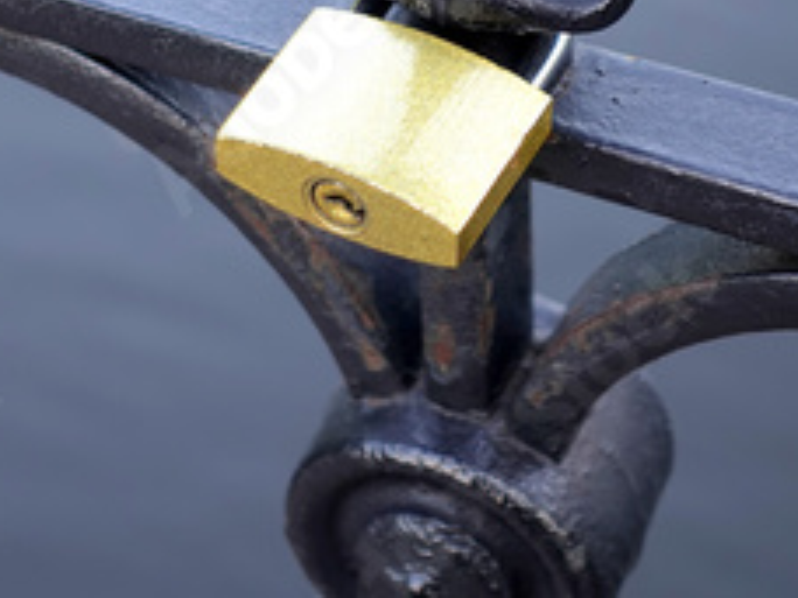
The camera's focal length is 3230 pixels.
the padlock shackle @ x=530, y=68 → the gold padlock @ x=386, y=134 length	1.0in.
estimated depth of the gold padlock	16.4in.
